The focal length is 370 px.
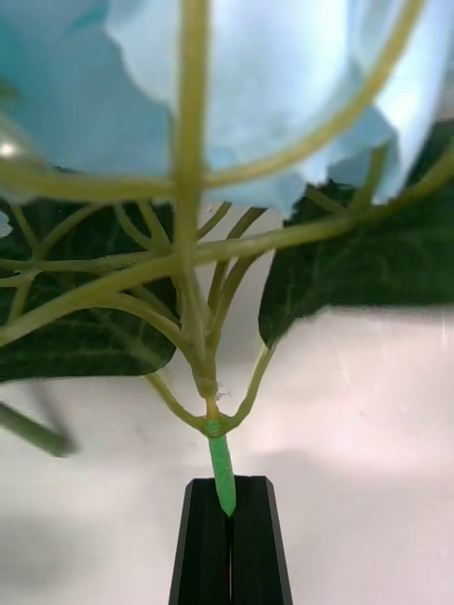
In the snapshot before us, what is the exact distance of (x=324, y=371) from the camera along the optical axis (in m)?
0.11

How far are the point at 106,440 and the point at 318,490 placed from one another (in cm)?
7.3

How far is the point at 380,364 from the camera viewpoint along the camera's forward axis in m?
0.11

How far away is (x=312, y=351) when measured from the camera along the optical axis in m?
0.11

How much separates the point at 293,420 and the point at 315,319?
0.03 meters

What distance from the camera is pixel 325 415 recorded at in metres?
0.12

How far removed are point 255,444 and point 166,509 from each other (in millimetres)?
41

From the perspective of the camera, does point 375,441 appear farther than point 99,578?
No

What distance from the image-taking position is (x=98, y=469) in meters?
0.13

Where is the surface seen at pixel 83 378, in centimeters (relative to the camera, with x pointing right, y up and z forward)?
(-4.5, -2.4, 12.0)

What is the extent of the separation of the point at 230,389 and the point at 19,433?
0.07 m

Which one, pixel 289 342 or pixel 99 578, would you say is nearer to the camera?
pixel 289 342

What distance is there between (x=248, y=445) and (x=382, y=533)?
2.23 inches

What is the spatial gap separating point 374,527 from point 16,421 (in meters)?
0.13

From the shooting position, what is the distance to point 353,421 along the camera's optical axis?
0.12 metres

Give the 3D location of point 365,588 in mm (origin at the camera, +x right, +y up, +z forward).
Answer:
(51, -102, 131)

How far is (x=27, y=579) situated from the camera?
141mm

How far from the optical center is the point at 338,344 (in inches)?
4.38

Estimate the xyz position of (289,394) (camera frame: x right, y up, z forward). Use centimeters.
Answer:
(2.1, -2.8, 11.6)

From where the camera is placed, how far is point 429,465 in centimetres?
11.8
